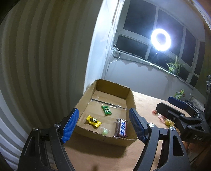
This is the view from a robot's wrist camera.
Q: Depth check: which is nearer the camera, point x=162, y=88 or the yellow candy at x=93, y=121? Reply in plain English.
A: The yellow candy at x=93, y=121 is closer.
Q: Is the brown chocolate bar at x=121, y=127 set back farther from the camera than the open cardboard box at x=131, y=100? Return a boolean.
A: false
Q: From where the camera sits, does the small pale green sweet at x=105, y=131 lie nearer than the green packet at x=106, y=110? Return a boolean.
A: true
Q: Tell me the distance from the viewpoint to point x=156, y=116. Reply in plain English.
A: Around 0.317 metres.
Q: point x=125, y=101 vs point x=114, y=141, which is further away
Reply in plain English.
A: That would be point x=125, y=101.
